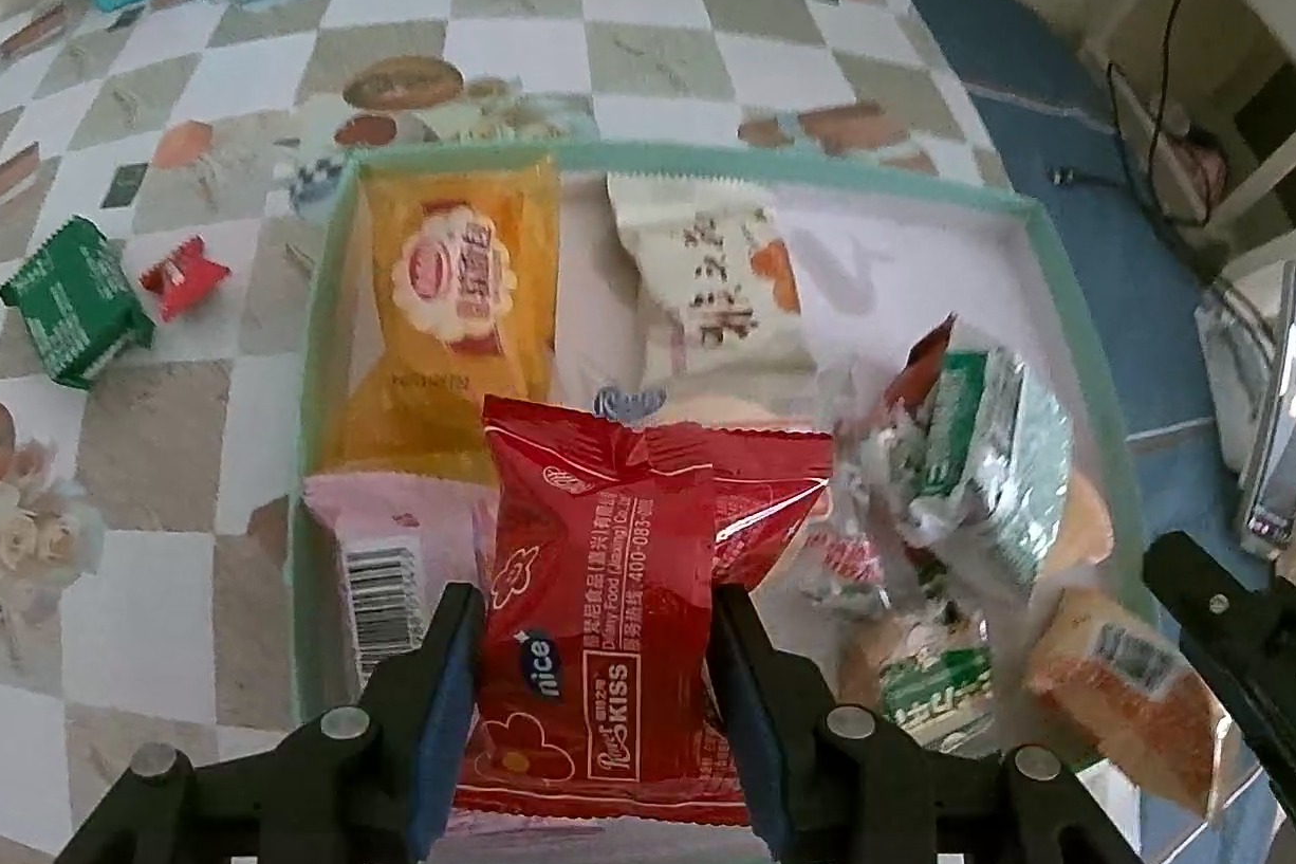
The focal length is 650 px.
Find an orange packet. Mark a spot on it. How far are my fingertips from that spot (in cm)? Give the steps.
Where the fingertips would meet: at (587, 604), depth ≈ 13.1 cm
Orange packet: at (461, 301), depth ≈ 16.6 cm
Forward = object depth - fingertip depth = 16.6 - 13.1 = 3.5 cm
Right of the fingertips ≈ -3.3 cm
Down from the fingertips ≈ -7.0 cm
Straight-line distance = √(forward² + right² + down²) = √(3.5² + (-3.3)² + (-7.0)²) = 8.5 cm
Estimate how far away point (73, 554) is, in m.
0.172
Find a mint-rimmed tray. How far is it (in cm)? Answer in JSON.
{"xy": [324, 301], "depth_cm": 18.2}
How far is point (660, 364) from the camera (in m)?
0.199
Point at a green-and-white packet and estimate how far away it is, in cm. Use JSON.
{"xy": [984, 439], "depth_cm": 15.4}
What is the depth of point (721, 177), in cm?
22.4
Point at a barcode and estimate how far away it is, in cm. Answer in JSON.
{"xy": [382, 566], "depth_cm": 14.8}
